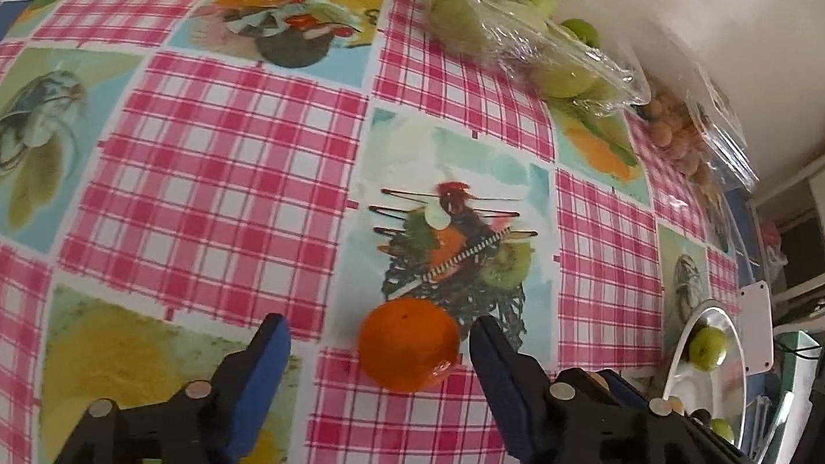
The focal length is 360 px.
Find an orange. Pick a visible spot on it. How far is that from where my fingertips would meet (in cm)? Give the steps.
Where the fingertips would meet: pixel (376, 318), depth ≈ 13.1 cm
Orange: pixel (407, 342), depth ≈ 11.4 cm
Forward = object depth − fingertip depth = 11.4 − 13.1 = -1.7 cm
Right of the fingertips ≈ 1.0 cm
Down from the fingertips ≈ 0.4 cm
Total distance = √(forward² + right² + down²) = √((-1.7)² + 1.0² + 0.4²) = 2.0 cm
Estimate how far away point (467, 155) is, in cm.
18.6
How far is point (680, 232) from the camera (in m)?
0.241
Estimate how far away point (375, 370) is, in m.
0.115
